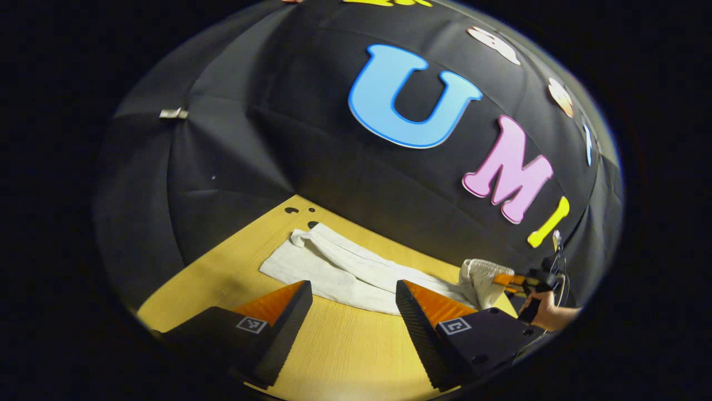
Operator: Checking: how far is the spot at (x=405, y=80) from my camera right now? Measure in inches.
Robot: Approximately 13.0 in.
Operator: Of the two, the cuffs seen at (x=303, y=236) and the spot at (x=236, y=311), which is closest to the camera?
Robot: The spot at (x=236, y=311).
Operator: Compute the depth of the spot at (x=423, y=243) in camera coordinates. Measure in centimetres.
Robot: Approximately 61.6 cm.
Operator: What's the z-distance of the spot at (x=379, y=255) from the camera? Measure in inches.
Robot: Approximately 20.7 in.
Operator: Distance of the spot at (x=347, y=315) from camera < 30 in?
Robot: Yes.
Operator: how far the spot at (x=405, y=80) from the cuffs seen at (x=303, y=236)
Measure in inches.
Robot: Approximately 20.0 in.
